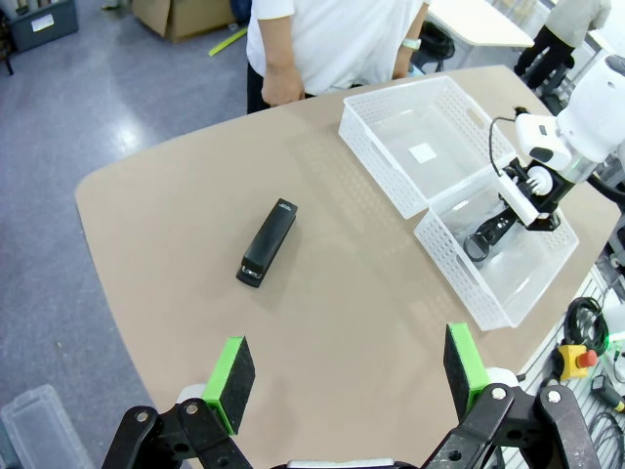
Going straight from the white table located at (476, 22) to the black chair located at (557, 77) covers 228.6 centimetres.
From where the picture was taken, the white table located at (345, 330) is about 44.9 centimetres away.
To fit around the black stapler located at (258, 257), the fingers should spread 3.2 centimetres.
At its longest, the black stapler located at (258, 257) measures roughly 12.0 centimetres.
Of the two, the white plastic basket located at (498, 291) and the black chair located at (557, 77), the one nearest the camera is the white plastic basket.
